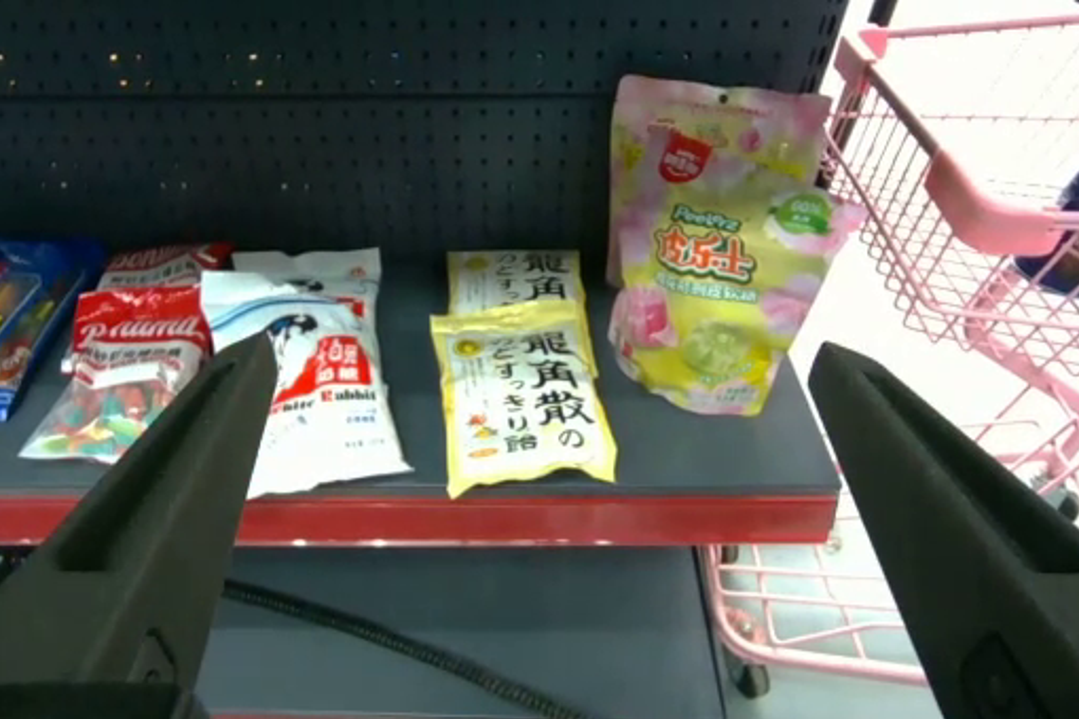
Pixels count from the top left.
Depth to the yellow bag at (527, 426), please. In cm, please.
52.8
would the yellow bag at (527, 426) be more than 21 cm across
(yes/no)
No
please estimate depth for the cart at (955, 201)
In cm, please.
42.3
